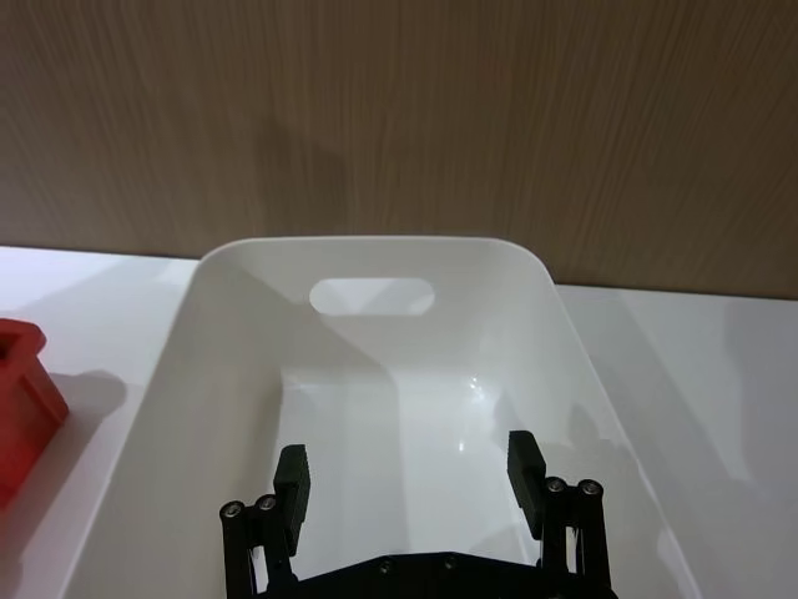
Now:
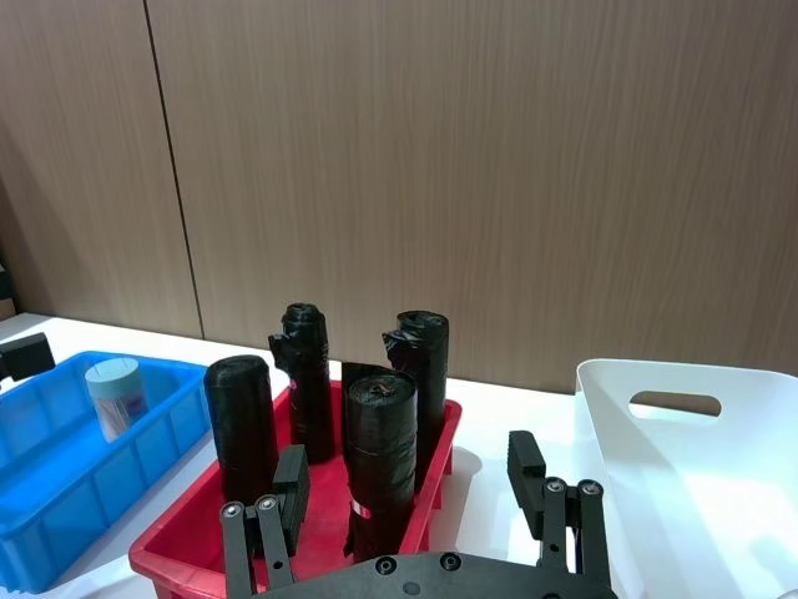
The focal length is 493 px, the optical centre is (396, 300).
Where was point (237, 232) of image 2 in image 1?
out of view
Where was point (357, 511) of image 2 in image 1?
out of view
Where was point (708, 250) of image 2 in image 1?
[441, 42]
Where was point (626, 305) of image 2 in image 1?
[342, 136]
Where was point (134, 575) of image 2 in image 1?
out of view
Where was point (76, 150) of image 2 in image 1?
out of view
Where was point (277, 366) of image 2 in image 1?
out of view
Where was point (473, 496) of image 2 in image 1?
[94, 453]
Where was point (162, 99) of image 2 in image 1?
out of view
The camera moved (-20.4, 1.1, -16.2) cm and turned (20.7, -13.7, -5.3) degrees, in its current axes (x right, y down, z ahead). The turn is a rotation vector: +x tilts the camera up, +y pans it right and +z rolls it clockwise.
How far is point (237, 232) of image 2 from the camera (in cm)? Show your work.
Same point in image 1: out of view, so can't triangulate
Depth by eye ≈ 68.4 cm
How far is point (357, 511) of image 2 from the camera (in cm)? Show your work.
Same point in image 1: out of view, so can't triangulate
Depth by eye ≈ 34.1 cm
